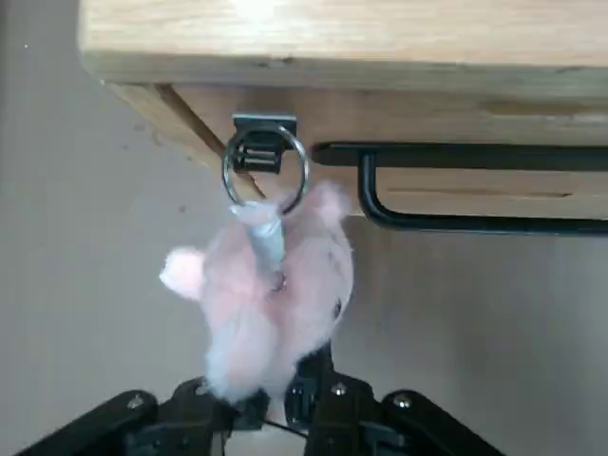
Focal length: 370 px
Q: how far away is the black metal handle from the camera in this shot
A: 15.5 cm
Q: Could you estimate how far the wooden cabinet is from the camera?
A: 8.4 cm
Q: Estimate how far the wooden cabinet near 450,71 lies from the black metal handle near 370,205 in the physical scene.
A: 7.6 cm
